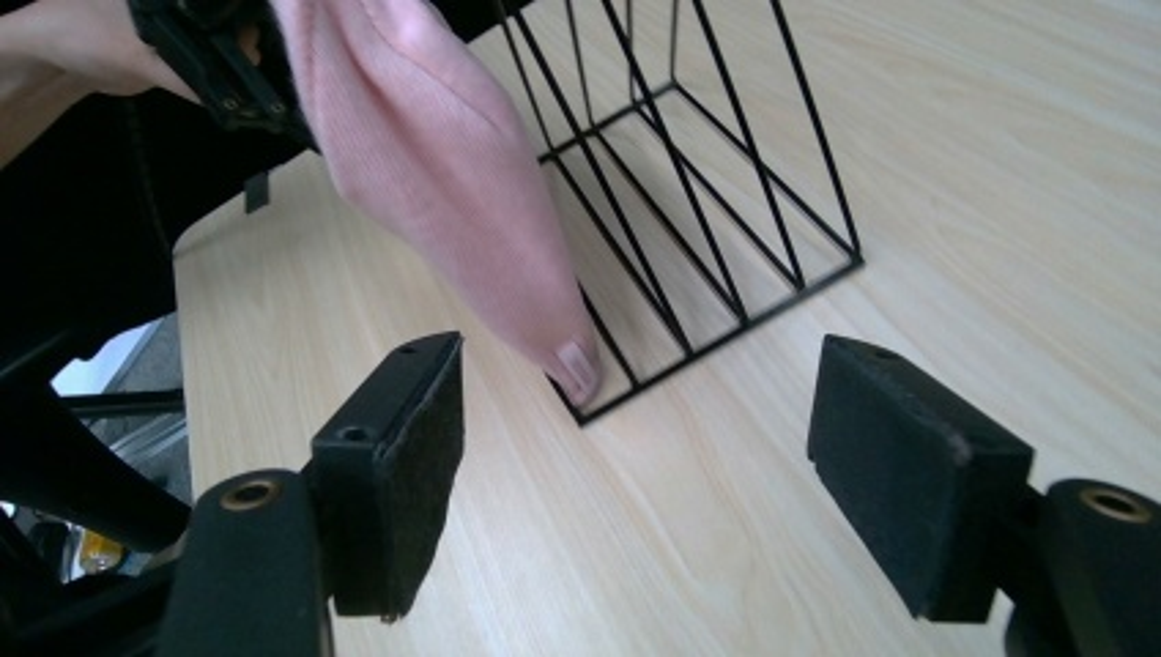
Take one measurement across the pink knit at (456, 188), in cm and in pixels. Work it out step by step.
Real span ≈ 5.7 cm
Endpoints: (382, 222), (532, 155)
Apparent span = √((532 − 382)² + (222 − 155)²) = 164 px
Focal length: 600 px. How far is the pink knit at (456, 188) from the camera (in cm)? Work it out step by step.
Depth = focal length × real span ÷ apparent span = 600 × 5.7 ÷ 164 = 20.9 cm
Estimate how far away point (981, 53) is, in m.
0.34
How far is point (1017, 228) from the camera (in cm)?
27.7
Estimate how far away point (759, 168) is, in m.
0.28
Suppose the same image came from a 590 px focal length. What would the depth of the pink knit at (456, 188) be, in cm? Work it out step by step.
Depth = focal length × real span ÷ apparent span = 590 × 5.7 ÷ 164 = 20.5 cm
